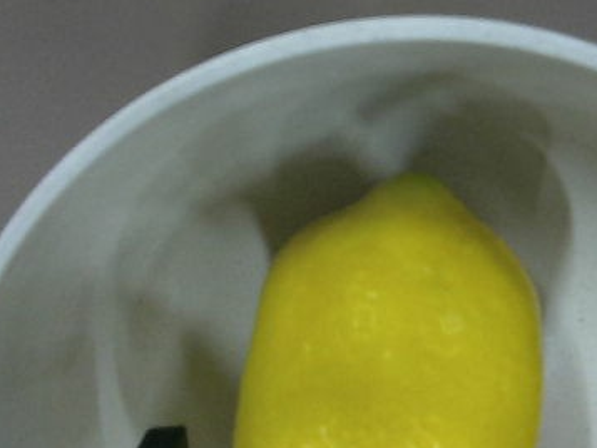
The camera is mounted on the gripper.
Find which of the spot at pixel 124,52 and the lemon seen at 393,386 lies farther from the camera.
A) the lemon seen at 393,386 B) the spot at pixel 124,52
B)
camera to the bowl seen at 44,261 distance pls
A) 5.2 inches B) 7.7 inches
A)
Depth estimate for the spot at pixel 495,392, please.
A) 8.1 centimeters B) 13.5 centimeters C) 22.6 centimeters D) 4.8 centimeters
B)
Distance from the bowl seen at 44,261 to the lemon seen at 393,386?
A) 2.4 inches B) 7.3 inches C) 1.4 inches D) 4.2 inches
A)
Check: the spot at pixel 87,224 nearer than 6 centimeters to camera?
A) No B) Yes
A)
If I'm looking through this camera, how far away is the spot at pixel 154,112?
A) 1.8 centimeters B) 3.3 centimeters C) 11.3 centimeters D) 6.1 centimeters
C)
